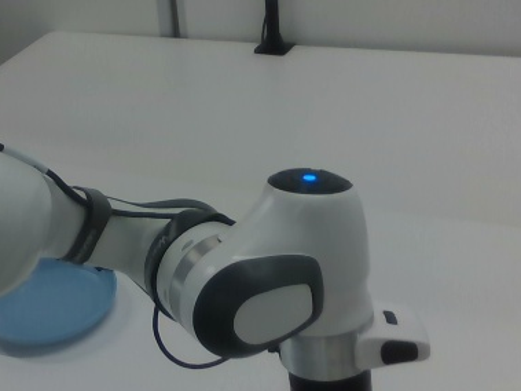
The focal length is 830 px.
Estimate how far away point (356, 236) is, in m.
0.678
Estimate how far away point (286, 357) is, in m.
0.740
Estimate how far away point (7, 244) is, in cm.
54.2
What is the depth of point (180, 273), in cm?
67.4
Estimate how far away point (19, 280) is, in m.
0.578
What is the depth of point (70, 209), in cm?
67.8
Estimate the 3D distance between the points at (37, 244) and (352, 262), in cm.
26.7
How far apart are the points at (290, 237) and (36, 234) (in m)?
0.211
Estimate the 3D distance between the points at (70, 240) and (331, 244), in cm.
21.3
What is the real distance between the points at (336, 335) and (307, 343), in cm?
2.6
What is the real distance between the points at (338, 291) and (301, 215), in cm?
7.7
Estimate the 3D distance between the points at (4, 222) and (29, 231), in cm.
2.2
